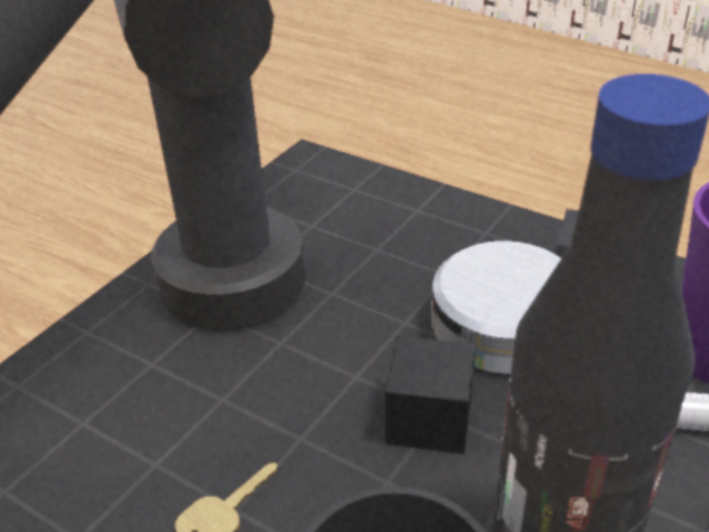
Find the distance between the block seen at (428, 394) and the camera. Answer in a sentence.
The distance between the lens and the block seen at (428, 394) is 41.4 cm.
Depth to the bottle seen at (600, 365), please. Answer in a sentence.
The estimated depth of the bottle seen at (600, 365) from the camera is 27.1 cm.
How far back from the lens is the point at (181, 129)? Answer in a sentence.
The point at (181, 129) lies at roughly 45.3 cm from the camera.
